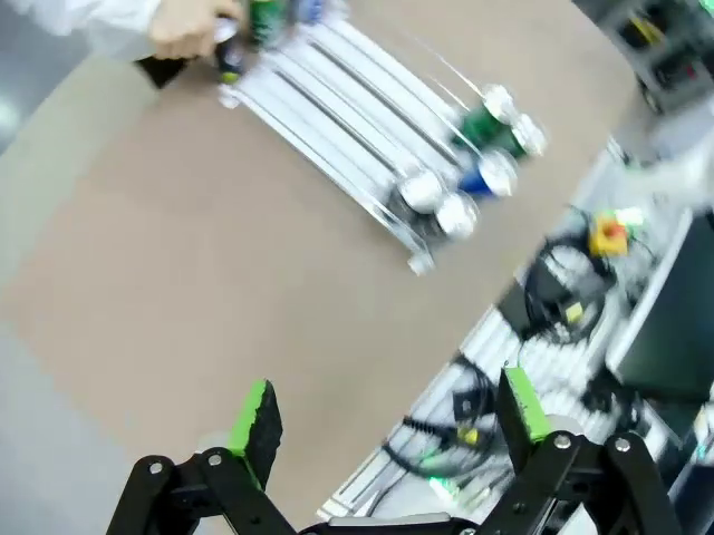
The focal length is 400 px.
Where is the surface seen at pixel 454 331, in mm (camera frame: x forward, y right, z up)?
(565, 142, -87)

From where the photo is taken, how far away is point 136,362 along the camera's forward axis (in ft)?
1.635

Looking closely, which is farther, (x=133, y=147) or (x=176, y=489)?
(x=133, y=147)

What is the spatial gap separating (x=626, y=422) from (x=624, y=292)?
301 mm

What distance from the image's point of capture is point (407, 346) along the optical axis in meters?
0.554

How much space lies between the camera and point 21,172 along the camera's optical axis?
1.267m

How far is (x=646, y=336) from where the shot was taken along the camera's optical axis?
0.710 meters

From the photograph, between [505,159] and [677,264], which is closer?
[505,159]

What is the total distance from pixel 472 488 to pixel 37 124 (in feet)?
6.647

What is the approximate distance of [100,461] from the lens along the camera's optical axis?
3.881ft

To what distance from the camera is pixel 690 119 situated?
141.5 cm

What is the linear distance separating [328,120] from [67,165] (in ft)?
4.528

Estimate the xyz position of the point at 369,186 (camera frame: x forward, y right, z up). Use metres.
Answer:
(0.551, 0.019, 0.116)

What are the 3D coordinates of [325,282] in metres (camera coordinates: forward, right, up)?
(0.543, -0.041, -0.016)

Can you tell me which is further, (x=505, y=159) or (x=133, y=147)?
(x=133, y=147)

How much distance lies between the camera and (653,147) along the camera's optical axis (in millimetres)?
1681

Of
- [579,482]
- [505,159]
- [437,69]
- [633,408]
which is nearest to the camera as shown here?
[579,482]

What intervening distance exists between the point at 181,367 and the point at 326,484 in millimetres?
263

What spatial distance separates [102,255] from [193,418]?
0.265 metres

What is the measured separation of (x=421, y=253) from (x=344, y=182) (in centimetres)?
14.5

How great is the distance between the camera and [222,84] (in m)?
0.533

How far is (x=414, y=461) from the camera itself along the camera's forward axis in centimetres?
67.5

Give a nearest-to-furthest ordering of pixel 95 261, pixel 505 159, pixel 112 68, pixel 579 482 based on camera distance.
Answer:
pixel 579 482 < pixel 505 159 < pixel 95 261 < pixel 112 68
